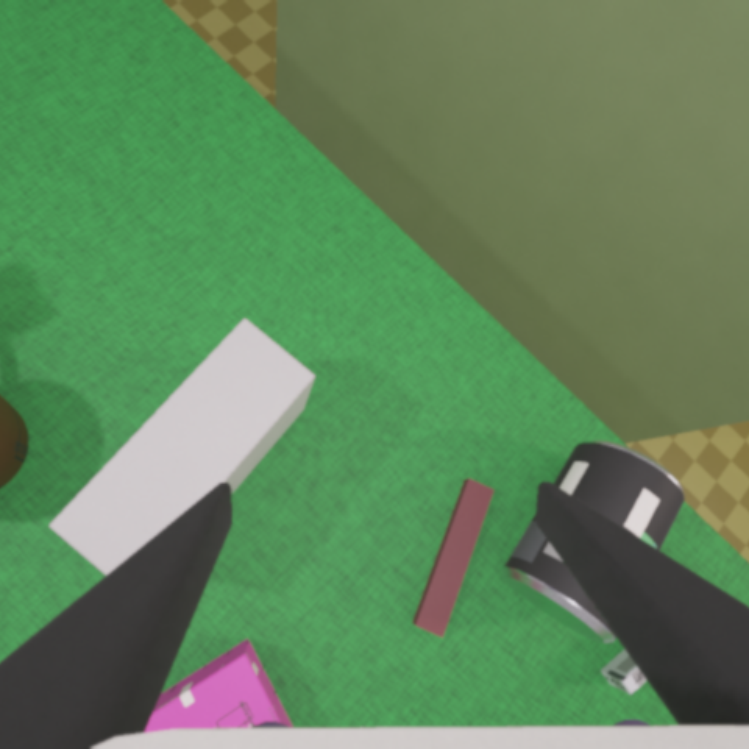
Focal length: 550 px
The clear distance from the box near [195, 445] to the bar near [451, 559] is 0.128 meters.
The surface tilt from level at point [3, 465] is 83 deg.
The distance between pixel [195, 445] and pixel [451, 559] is 0.199 meters.
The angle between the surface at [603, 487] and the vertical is 50 deg.
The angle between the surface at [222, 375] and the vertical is 90 deg.
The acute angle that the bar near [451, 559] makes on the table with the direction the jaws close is 66 deg.
